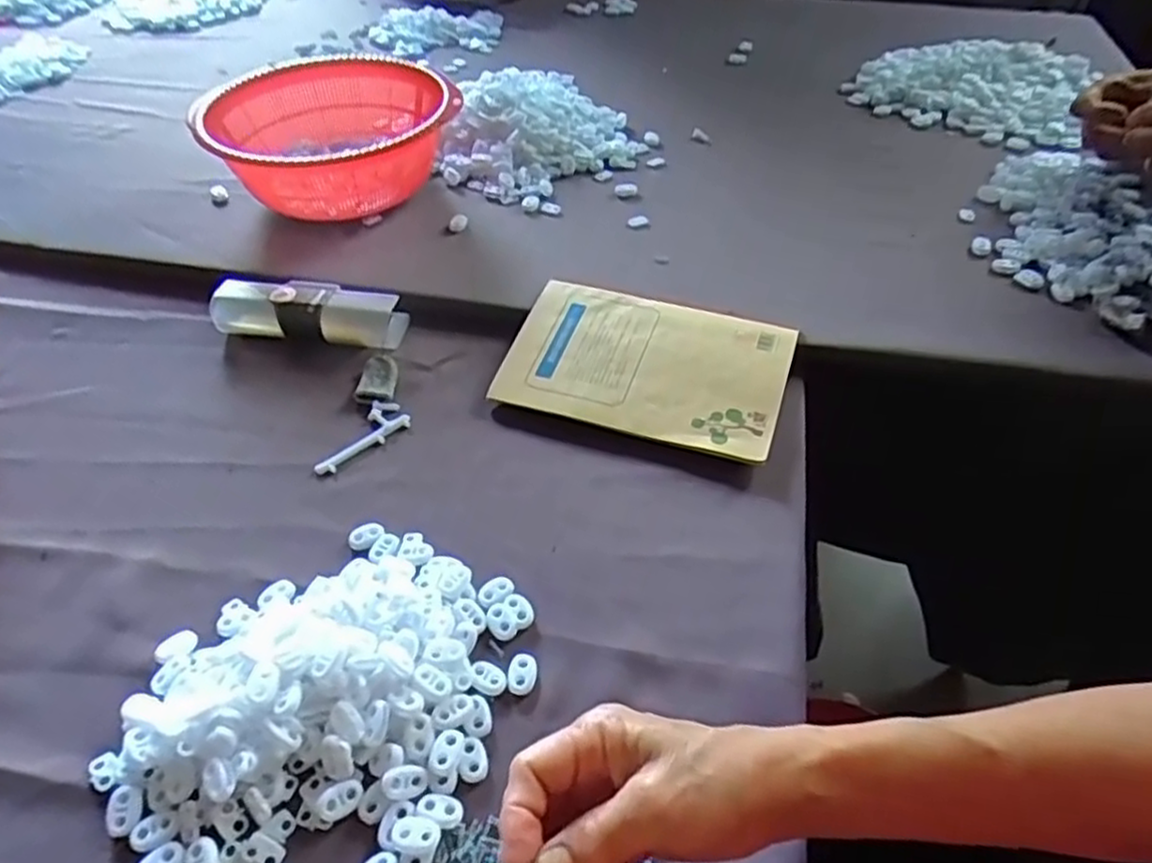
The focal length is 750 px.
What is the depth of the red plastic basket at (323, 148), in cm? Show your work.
Opposite edges: (186, 124), (462, 103)
True span: about 27.4 cm
Span in pixels = sqrt((462 - 186)^2 + (124 - 103)^2) = 277 px
Depth = focal length * true span / span in pixels = 750 * 27.4 / 277 = 74.2 cm
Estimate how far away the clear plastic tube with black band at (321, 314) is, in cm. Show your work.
Opposite edges: (209, 302), (409, 322)
True span: about 16.6 cm
Span in pixels = sqrt((409 - 209)^2 + (322 - 302)^2) = 201 px
Depth = focal length * true span / span in pixels = 750 * 16.6 / 201 = 61.9 cm
